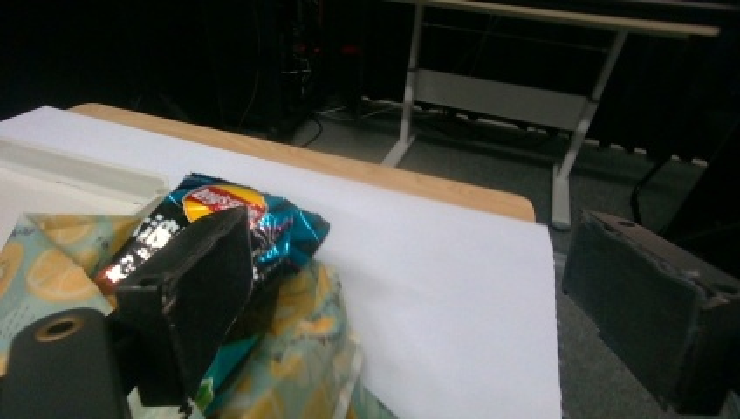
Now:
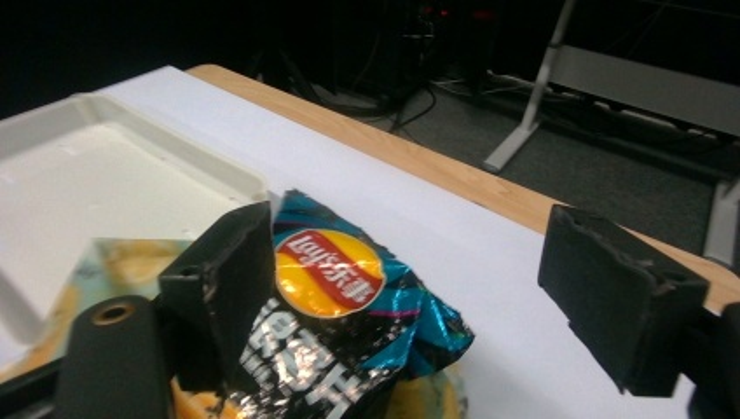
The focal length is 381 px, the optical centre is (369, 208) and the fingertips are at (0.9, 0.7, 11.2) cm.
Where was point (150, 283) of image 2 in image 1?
[82, 242]
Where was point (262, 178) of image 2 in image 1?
[162, 177]
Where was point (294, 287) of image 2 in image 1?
[198, 215]
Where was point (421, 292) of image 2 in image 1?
[293, 210]
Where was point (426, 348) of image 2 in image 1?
[302, 244]
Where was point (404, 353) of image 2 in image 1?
[285, 247]
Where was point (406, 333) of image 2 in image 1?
[285, 236]
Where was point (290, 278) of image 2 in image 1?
[197, 214]
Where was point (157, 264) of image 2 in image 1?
[84, 229]
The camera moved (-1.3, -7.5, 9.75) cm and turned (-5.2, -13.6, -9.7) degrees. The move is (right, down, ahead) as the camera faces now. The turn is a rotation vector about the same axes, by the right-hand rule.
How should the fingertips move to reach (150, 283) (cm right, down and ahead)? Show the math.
In image 1: (82, 242)
Lens distortion: small
Without the rotation = (82, 242) rotated by (5.2, 13.6, 9.7) degrees = (205, 170)
Shift in y = 170 - 283 = -113 px
Pixels from centre = 170 - 208 = -38 px
Depth = (focal length * move down - pixels from centre * move ahead) / shift = (381 * (-7.5) - (-38) * 9.75) / (-113) = (-2857.5 - (-370.5)) / (-113) = -2487 / (-113) = 22.0 cm
Right of the camera = (x - centre x) * depth / focal length = (150 - 369) * 22.0 / 381 = -12.6 cm
Down from the camera = (y - centre y) * depth / focal length = (283 - 208) * 22.0 / 381 = 4.3 cm
Offset = (right, down, depth) - fingertips = (-12.6, 4.3, 22.0) - (0.9, 0.7, 11.2) = (-13.5, 3.6, 10.8) cm
Would the fingertips close on that exact spot? no
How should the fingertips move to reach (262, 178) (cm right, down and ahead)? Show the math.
In image 1: (162, 177)
Lens distortion: small
Without the rotation = (162, 177) rotated by (5.2, 13.6, 9.7) degrees = (275, 121)
Shift in y = 121 - 178 = -57 px
Pixels from centre = 121 - 208 = -87 px
Depth = (focal length * move down - pixels from centre * move ahead) / shift = (381 * (-7.5) - (-87) * 9.75) / (-57) = (-2857.5 - (-848.25)) / (-57) = -2009.25 / (-57) = 35.2 cm
Right of the camera = (x - centre x) * depth / focal length = (262 - 369) * 35.2 / 381 = -9.9 cm
Down from the camera = (y - centre y) * depth / focal length = (178 - 208) * 35.2 / 381 = -2.8 cm
Offset = (right, down, depth) - fingertips = (-9.9, -2.8, 35.2) - (0.9, 0.7, 11.2) = (-10.8, -3.5, 24.0) cm
Would the fingertips close on that exact spot? no
